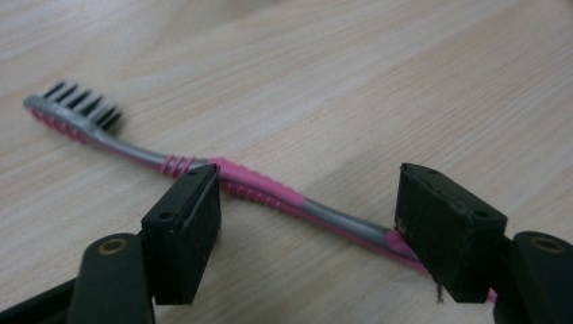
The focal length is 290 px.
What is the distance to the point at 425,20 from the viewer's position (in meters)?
0.150

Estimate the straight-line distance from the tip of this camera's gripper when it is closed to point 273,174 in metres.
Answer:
0.015

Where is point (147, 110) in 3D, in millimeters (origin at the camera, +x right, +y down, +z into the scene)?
(-57, -21, 120)

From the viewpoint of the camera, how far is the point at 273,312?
10.3cm

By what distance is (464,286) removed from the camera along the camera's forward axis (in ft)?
0.222

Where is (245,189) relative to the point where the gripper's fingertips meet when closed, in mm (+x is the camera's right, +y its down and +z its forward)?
(-25, 3, -4)

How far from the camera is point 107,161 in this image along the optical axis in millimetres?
112

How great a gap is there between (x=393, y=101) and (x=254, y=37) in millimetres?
71

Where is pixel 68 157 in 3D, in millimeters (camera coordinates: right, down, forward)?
(-83, -2, 110)

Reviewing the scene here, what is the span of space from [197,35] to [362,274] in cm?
12.3

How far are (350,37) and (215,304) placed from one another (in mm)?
130

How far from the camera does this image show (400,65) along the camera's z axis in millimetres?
140

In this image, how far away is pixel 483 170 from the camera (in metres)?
0.128

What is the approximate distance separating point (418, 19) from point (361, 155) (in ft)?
0.275

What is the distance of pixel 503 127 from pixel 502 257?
0.097m

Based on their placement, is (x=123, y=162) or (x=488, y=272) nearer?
(x=488, y=272)

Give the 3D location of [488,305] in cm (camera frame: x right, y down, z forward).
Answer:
(6.7, 4.8, 9.7)

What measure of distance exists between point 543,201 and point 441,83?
0.069 meters

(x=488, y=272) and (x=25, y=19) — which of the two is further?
(x=25, y=19)

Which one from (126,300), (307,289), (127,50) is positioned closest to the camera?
(126,300)

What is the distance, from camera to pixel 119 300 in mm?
49

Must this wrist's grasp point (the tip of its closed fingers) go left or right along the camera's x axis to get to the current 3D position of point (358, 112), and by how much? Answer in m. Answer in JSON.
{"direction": "right", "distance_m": 0.022}

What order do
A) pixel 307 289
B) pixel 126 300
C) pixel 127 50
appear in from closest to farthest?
1. pixel 126 300
2. pixel 307 289
3. pixel 127 50

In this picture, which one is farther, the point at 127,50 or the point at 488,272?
the point at 127,50

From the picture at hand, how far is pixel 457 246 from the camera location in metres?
0.067

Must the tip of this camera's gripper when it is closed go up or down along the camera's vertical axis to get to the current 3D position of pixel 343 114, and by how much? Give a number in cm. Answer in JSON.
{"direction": "up", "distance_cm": 2.9}

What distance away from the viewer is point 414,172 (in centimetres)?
8.8
